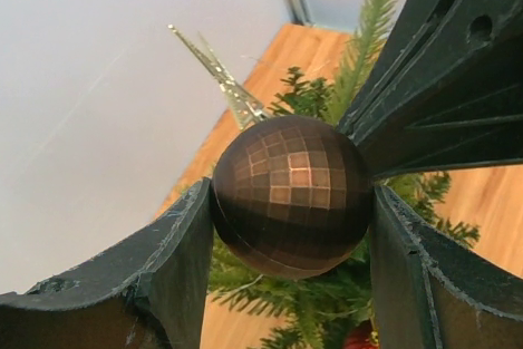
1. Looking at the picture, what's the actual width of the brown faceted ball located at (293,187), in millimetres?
Approximately 44 millimetres.
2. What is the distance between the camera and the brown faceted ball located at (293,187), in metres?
The camera is 0.123 metres from the brown faceted ball located at (293,187).
